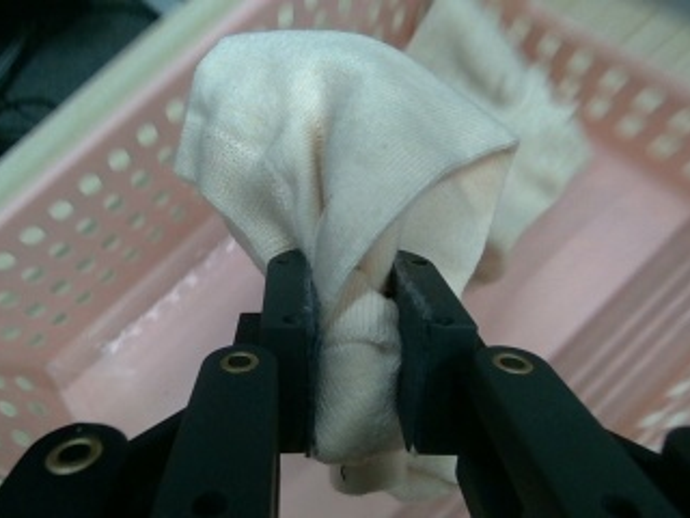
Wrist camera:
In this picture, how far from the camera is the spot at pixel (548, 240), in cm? 21.1
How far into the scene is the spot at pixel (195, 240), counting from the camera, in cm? 23.4
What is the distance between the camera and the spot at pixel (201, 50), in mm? 173
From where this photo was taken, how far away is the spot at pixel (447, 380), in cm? 7.8
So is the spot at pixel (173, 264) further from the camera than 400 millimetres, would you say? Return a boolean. false
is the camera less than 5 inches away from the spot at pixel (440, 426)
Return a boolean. true
